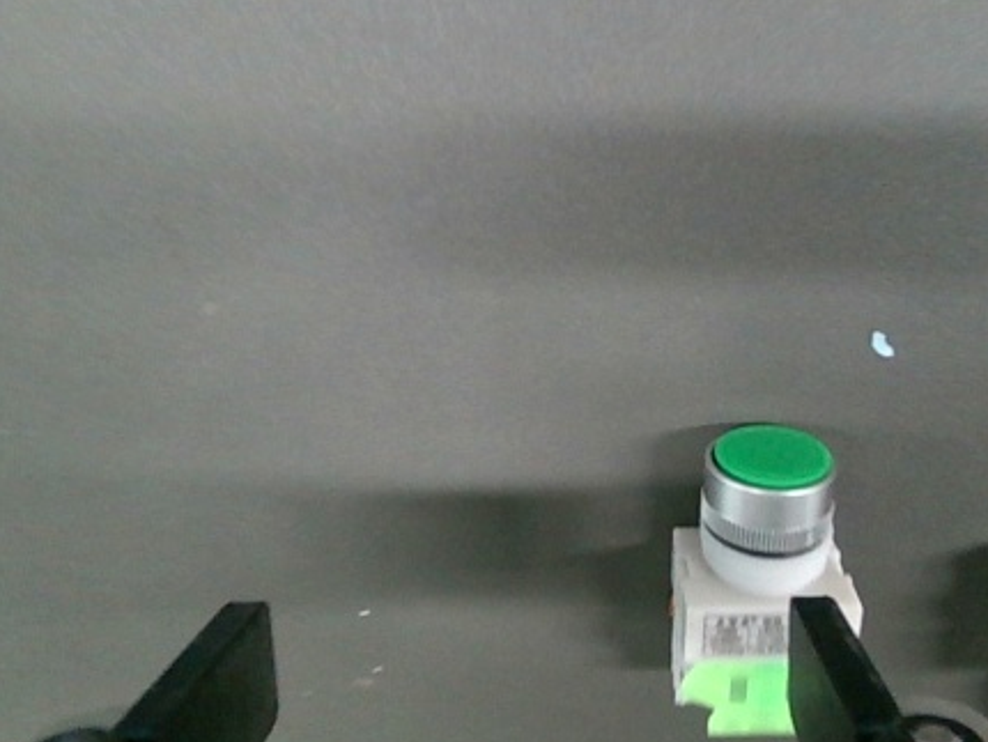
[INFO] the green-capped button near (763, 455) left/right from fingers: Right 4.7 centimetres.
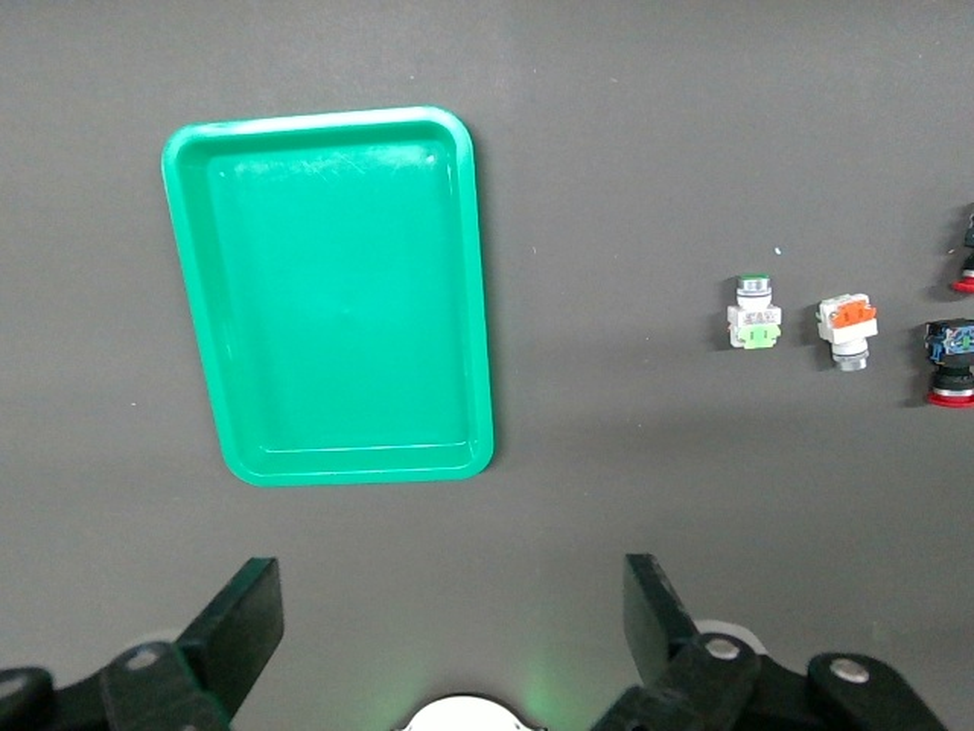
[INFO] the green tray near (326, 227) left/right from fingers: Left 14.0 centimetres.
